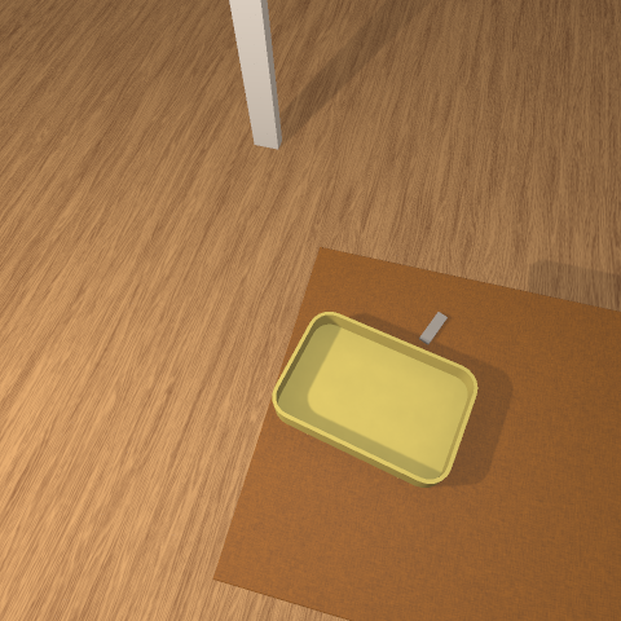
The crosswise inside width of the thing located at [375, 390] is 22.7 cm.
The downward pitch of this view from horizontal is 63 degrees.
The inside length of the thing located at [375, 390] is 34.3 cm.
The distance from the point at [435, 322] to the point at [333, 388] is 26.7 cm.
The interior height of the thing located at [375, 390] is 4.5 cm.
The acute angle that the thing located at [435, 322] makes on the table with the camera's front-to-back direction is 41 degrees.
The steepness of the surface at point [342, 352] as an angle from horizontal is 0 degrees.
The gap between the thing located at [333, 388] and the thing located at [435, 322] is 3.8 cm.
